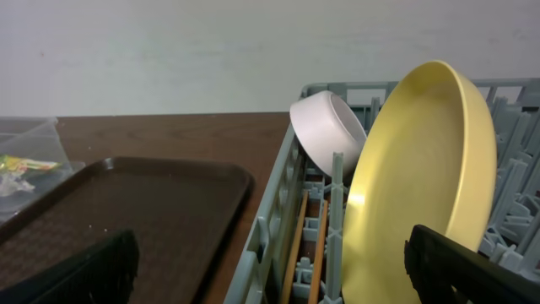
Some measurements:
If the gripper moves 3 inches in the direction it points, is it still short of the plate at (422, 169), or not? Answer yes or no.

yes

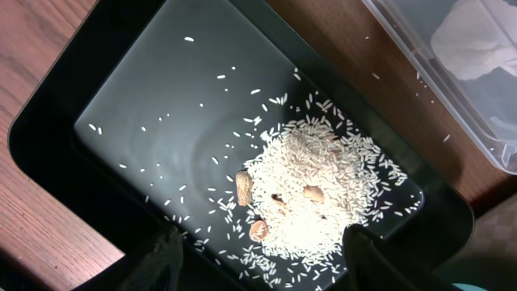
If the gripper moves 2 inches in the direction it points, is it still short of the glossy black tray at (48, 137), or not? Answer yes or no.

yes

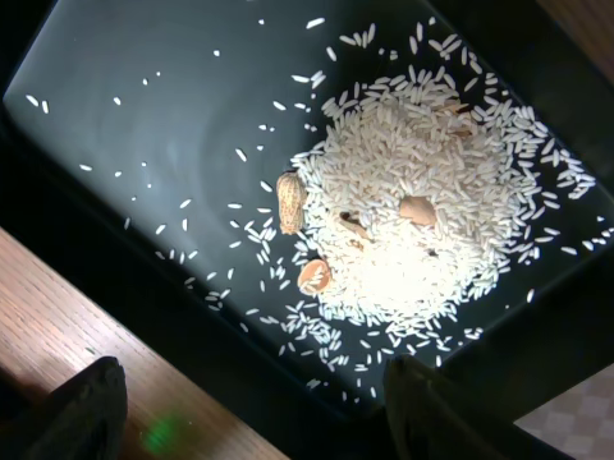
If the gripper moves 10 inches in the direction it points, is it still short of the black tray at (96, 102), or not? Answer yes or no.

no

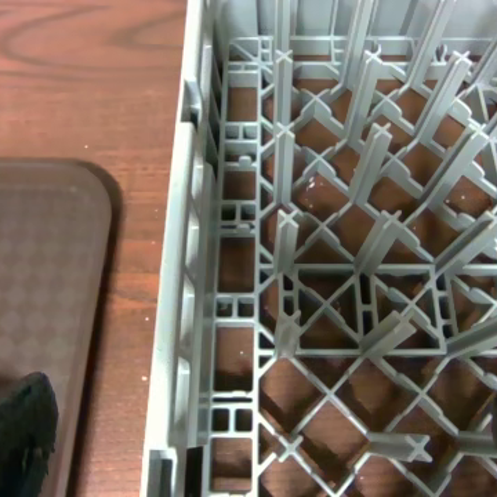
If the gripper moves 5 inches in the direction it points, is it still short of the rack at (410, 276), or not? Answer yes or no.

yes

